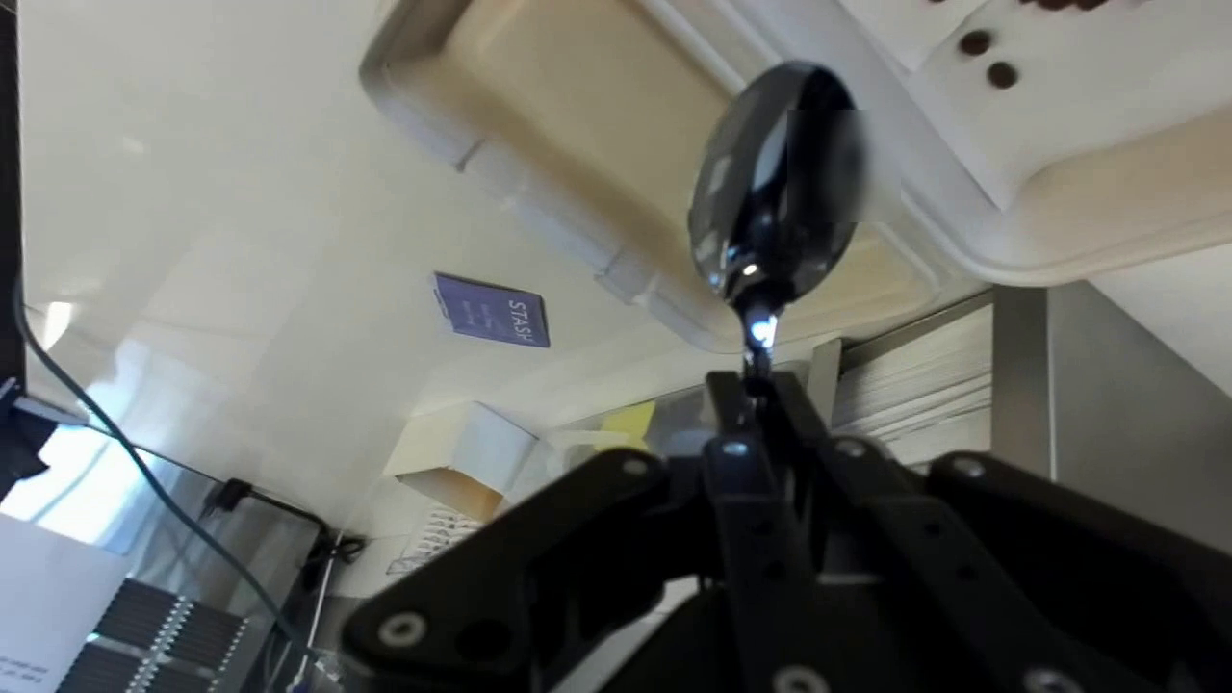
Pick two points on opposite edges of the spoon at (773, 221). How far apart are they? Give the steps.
Real size ≈ 3.8 cm
Edge pixels: (692, 197), (847, 244)
Size in pixels = √((847 - 692)² + (244 - 197)²) = 162 px
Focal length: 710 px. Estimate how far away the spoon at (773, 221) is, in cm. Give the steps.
Depth = focal length · real size / size in pixels = 710 · 3.8 / 162 = 16.7 cm
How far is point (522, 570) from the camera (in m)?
0.095
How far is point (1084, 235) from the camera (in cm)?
24.3
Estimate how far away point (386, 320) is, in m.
0.536
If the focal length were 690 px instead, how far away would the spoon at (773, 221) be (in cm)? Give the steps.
Depth = focal length · real size / size in pixels = 690 · 3.8 / 162 = 16.2 cm
